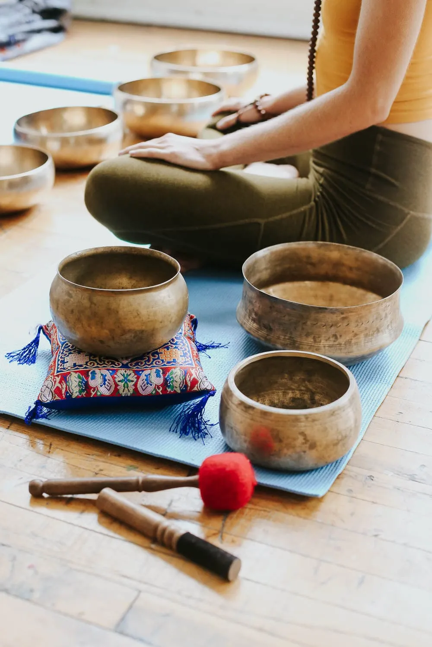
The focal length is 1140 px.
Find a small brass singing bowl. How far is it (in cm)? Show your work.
Position in the image: (321, 300)
Edge pixels: (243, 290), (400, 312)
Apparent size = √((400 - 243)² + (312 - 290)²) = 159 px
Real size ≈ 21.2 cm
Distance = focal length × real size / apparent size = 1140 × 21.2 / 159 = 152.0 cm
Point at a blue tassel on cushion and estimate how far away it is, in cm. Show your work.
Position in the image: (194, 419)
Edge pixels: (181, 437), (211, 391)
Apparent size = √((211 - 181)² + (437 - 391)²) = 55 px
Real size ≈ 6.7 cm
Distance = focal length × real size / apparent size = 1140 × 6.7 / 55 = 138.9 cm
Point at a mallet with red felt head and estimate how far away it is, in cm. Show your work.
Position in the image: (209, 479)
Edge pixels: (28, 487), (255, 481)
Apparent size = √((255 - 28)² + (487 - 481)²) = 227 px
Real size ≈ 24.6 cm
Distance = focal length × real size / apparent size = 1140 × 24.6 / 227 = 123.5 cm
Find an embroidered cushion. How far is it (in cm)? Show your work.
Position in the image: (123, 378)
Edge pixels: (6, 355), (212, 386)
Apparent size = √((212 - 6)² + (386 - 355)²) = 208 px
Real size ≈ 25.3 cm
Distance = focal length × real size / apparent size = 1140 × 25.3 / 208 = 138.7 cm
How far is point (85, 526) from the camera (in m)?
1.231
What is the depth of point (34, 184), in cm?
195.9
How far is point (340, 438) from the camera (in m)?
1.281
